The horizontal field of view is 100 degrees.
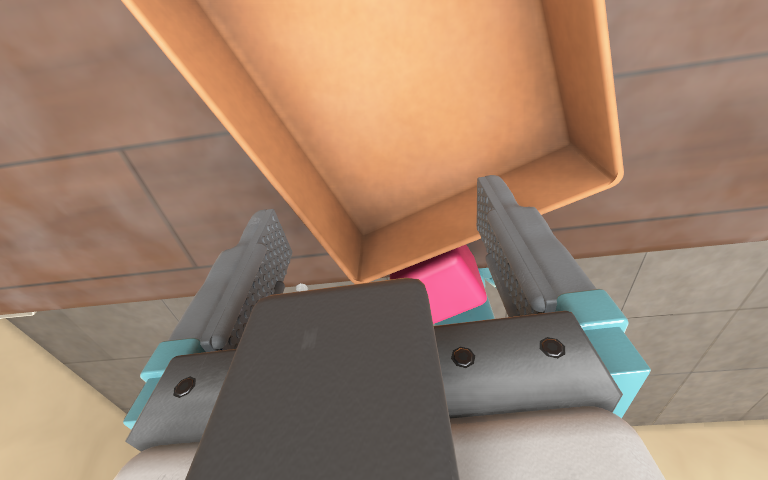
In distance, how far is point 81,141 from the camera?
0.200m

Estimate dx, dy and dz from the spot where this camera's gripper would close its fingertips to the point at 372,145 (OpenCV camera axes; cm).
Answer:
(-0.4, -4.6, 3.7)

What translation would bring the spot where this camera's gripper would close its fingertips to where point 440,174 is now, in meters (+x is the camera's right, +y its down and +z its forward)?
(0.039, -0.031, 0.047)

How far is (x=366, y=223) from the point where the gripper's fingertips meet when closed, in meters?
0.071

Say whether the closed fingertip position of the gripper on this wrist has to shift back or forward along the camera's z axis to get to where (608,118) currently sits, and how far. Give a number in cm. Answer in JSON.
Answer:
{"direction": "back", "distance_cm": 2.2}

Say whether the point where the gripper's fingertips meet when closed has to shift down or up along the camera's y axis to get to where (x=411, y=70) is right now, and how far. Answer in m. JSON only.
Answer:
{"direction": "up", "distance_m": 0.078}

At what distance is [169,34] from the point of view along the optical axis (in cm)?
12.5

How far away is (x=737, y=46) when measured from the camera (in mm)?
167

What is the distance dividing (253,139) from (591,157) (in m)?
0.170

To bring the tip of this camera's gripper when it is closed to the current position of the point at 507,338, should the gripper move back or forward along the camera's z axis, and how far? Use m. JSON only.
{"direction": "back", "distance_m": 0.090}

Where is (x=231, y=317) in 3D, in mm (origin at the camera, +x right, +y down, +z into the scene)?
(-48, 25, 102)

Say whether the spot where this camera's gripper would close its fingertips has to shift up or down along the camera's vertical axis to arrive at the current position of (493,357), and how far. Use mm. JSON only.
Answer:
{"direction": "down", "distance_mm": 35}

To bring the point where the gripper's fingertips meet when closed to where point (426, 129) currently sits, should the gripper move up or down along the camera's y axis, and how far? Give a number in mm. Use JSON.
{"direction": "up", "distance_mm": 54}

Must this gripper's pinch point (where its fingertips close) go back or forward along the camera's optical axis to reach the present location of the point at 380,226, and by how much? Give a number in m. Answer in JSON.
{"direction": "forward", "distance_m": 0.070}

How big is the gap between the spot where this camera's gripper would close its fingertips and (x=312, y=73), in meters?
0.086

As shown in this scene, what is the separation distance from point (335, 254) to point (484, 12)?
0.466 ft

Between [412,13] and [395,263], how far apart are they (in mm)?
127

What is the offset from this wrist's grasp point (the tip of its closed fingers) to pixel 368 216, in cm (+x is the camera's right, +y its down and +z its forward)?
(-0.8, -0.5, 6.7)

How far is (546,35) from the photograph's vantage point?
0.159 m

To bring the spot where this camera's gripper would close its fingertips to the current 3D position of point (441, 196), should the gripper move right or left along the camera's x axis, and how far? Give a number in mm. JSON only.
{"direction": "right", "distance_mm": 41}
